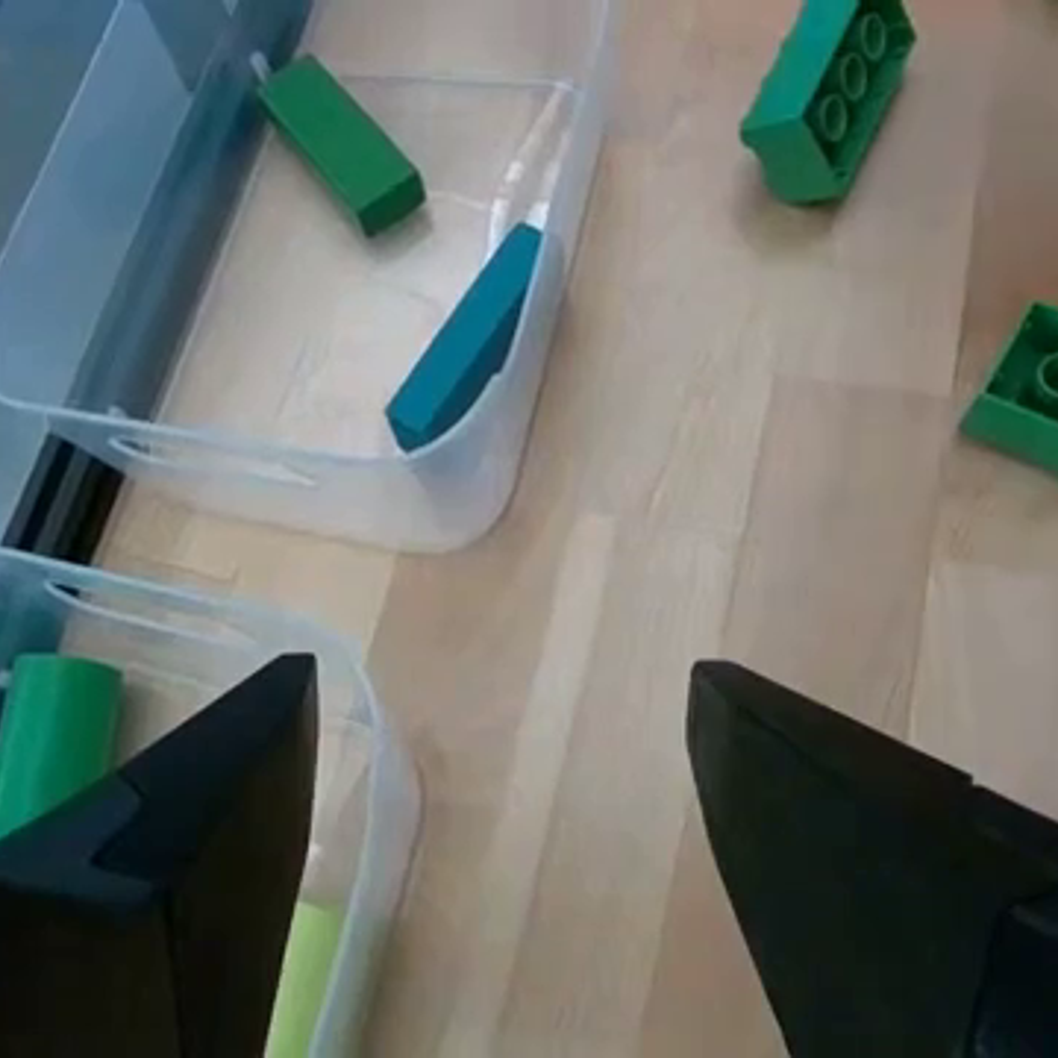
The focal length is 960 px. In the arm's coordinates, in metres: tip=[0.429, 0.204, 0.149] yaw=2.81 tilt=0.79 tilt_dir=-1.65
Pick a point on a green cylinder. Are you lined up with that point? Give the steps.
Green cylinder: at (54, 747)
Going straight down, the gripper lands at: (583, 840)
Error right in the image ≈ -0.138 m
Error up in the image ≈ 0.026 m
Image right, in the arm's axes = (cos(yaw), sin(yaw)) = (cos(2.81), sin(2.81)) = (-0.946, 0.326)
Image up, in the arm's axes = (-sin(yaw), cos(yaw)) = (-0.326, -0.946)
Move = error right · image right + error up · image up = -0.138 · (-0.946, 0.326) + 0.026 · (-0.326, -0.946) = (0.122, -0.070) m
Goal = tip + move = (0.429, 0.204) + (0.122, -0.070) = (0.551, 0.134) m
Distance to move = √(0.122² + (-0.070)²) = 0.141 m
Lined up (within 0.02 m)? 0.141 ≥ 0.02, so no
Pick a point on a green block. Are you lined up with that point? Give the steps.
Green block: at (833, 83)
Going straight down, the gripper lands at: (583, 840)
Error right in the image ≈ 0.093 m
Error up in the image ≈ 0.207 m
Image right, in the arm's axes = (cos(yaw), sin(yaw)) = (cos(2.81), sin(2.81)) = (-0.946, 0.326)
Image up, in the arm's axes = (-sin(yaw), cos(yaw)) = (-0.326, -0.946)
Move = error right · image right + error up · image up = 0.093 · (-0.946, 0.326) + 0.207 · (-0.326, -0.946) = (-0.155, -0.166) m
Goal = tip + move = (0.429, 0.204) + (-0.155, -0.166) = (0.274, 0.038) m
Distance to move = √((-0.155)² + (-0.166)²) = 0.227 m
Lined up (within 0.02 m)? 0.227 ≥ 0.02, so no
